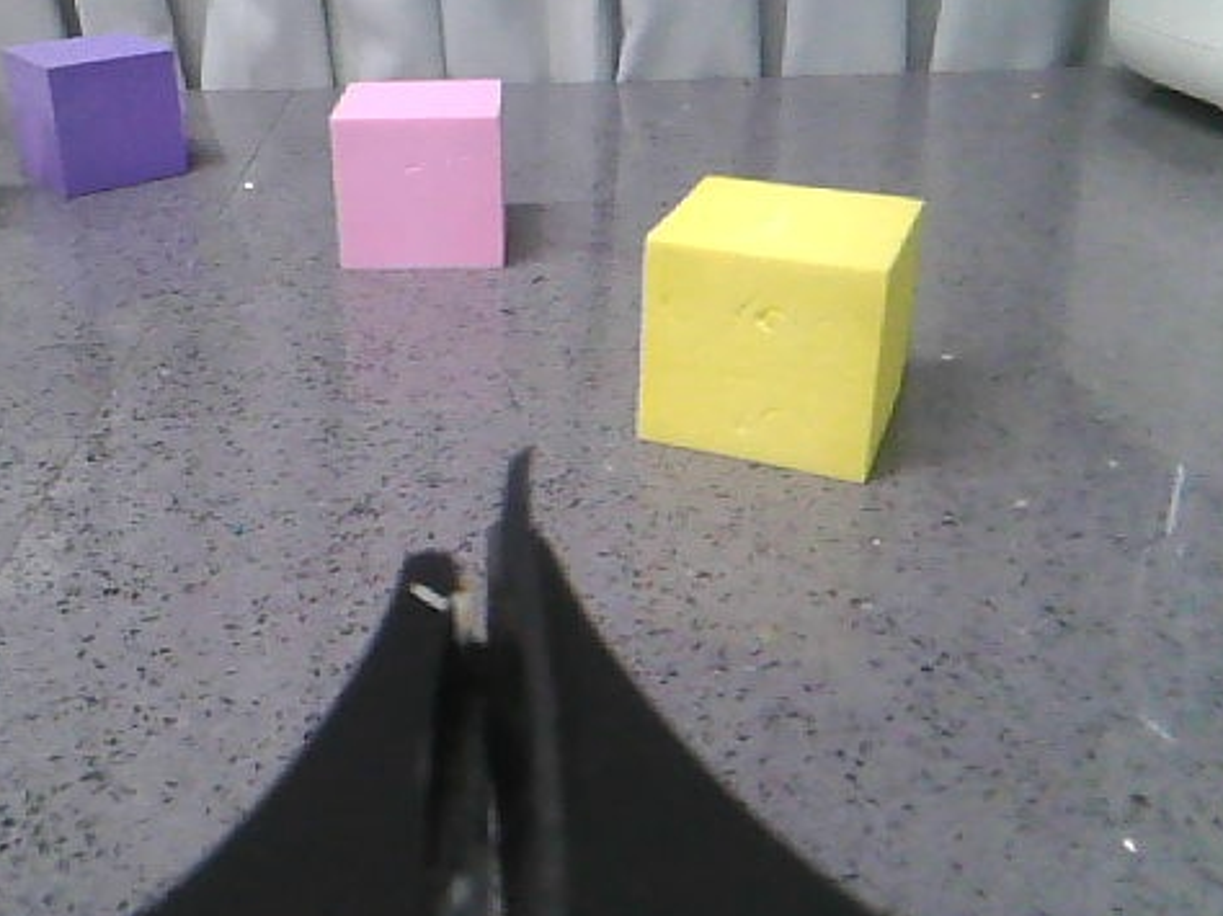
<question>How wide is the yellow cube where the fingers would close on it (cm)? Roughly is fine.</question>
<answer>7 cm</answer>
